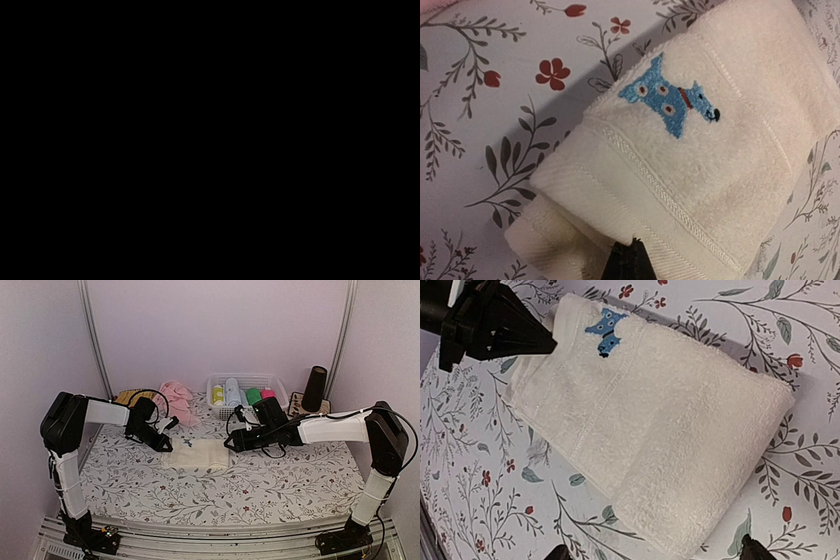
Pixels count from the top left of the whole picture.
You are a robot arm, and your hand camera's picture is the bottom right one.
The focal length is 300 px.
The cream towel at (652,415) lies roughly 125 millimeters from the fingertips.
